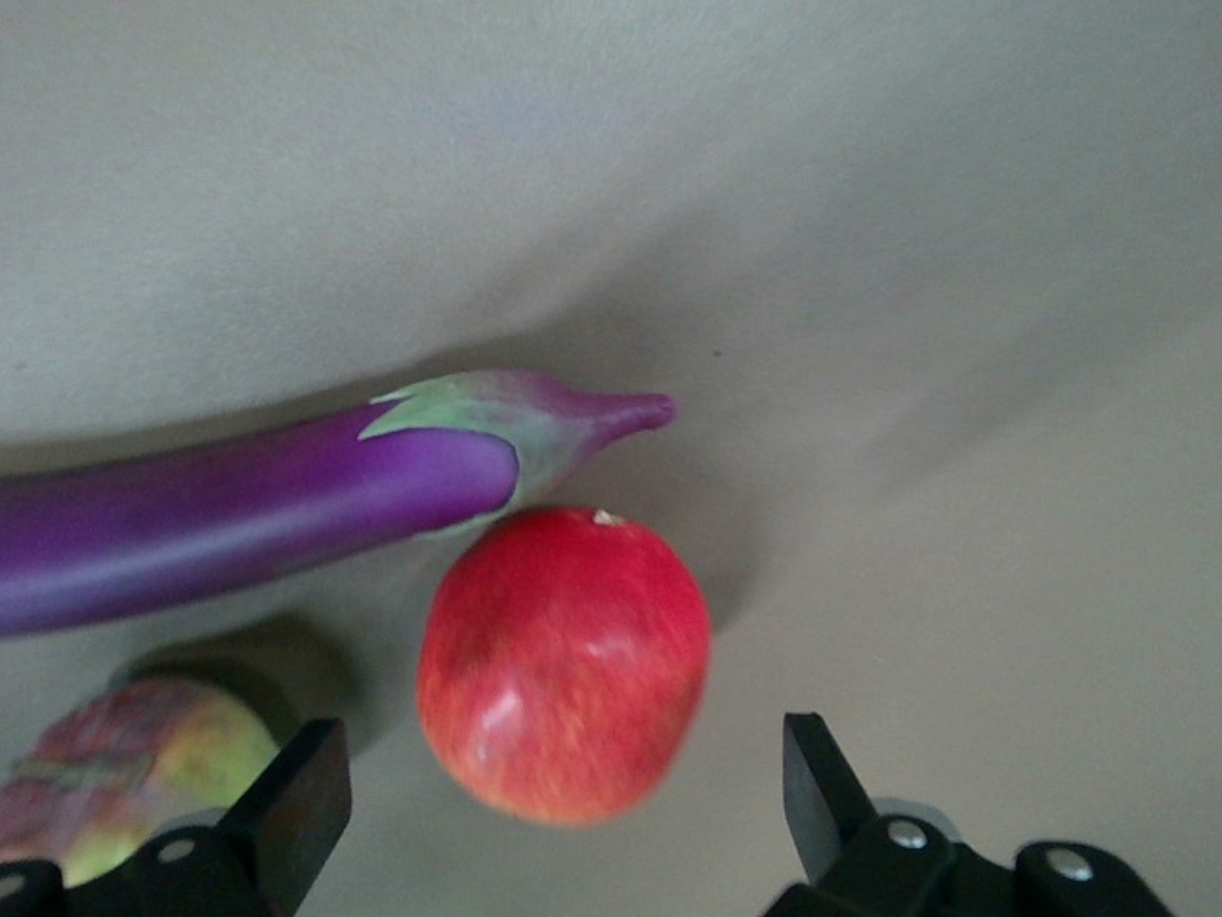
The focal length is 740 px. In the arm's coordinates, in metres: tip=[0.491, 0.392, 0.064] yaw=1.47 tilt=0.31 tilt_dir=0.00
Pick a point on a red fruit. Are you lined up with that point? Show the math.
Red fruit: pixel (566, 639)
Going straight down, the gripper lands at: (567, 726)
Offset right in the image ≈ 0.000 m
Offset up in the image ≈ 0.016 m
Image right, in the arm's axes = (cos(yaw), sin(yaw)) = (cos(1.47), sin(1.47)) = (0.101, 0.995)
Image up, in the arm's axes = (-sin(yaw), cos(yaw)) = (-0.995, 0.101)
Move = offset right * image right + offset up * image up = 0.000 * (0.101, 0.995) + 0.016 * (-0.995, 0.101) = (-0.016, 0.002) m
Target = tip + move = (0.491, 0.392) + (-0.016, 0.002) = (0.475, 0.394) m
Length of the move = sqrt((-0.016)^2 + 0.002^2) = 0.016 m
Lined up (within 0.02 m)? 0.016 < 0.02, so yes
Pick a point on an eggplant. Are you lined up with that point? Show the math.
Eggplant: pixel (134, 535)
Going straight down, the gripper lands at: (567, 726)
Offset right in the image ≈ -0.095 m
Offset up in the image ≈ 0.041 m
Image right, in the arm's axes = (cos(yaw), sin(yaw)) = (cos(1.47), sin(1.47)) = (0.101, 0.995)
Image up, in the arm's axes = (-sin(yaw), cos(yaw)) = (-0.995, 0.101)
Move = offset right * image right + offset up * image up = -0.095 * (0.101, 0.995) + 0.041 * (-0.995, 0.101) = (-0.050, -0.090) m
Target = tip + move = (0.491, 0.392) + (-0.050, -0.090) = (0.441, 0.302) m
Length of the move = sqrt((-0.050)^2 + (-0.090)^2) = 0.103 m
Lined up (within 0.02 m)? 0.103 >= 0.02, so no
